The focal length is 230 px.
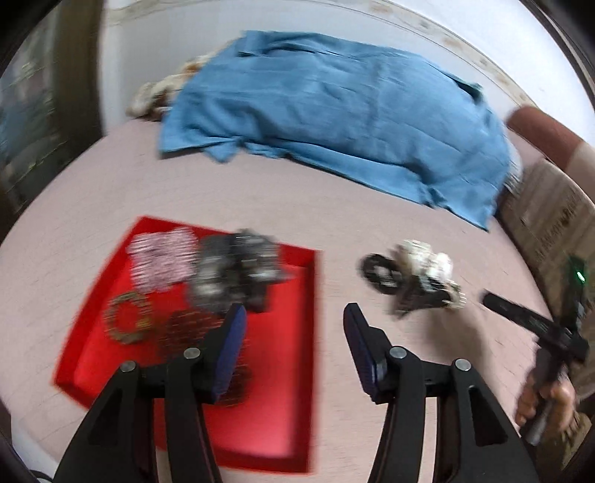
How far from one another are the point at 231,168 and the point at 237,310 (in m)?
0.385

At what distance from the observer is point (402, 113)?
426 millimetres

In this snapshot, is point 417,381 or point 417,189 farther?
point 417,189

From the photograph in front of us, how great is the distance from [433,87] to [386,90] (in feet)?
0.506

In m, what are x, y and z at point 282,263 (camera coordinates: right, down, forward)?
(-0.016, 0.017, 0.286)

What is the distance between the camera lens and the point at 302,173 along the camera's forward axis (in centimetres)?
46.6

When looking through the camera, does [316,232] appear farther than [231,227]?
Yes

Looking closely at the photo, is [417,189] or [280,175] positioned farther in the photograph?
[417,189]

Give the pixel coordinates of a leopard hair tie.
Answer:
(128, 321)

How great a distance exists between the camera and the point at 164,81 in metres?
0.487

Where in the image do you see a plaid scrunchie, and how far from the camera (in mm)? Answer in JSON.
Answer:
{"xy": [161, 256], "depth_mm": 214}

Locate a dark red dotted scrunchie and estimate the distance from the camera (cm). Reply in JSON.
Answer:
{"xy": [185, 332], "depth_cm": 17.0}

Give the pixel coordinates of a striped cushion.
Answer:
(550,219)

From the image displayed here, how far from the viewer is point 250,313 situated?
0.756ft

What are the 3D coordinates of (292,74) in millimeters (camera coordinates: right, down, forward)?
(-9, -453, 463)

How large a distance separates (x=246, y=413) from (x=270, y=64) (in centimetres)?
74.1

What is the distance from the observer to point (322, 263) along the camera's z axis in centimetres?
30.5

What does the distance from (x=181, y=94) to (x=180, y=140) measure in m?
0.156

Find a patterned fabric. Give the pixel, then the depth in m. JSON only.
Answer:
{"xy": [160, 93], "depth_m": 0.454}

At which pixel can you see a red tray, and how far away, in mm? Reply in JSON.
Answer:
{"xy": [286, 427], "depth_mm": 156}

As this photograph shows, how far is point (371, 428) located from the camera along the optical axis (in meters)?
0.165

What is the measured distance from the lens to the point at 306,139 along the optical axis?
48.6 cm

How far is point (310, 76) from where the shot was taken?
18.16 inches
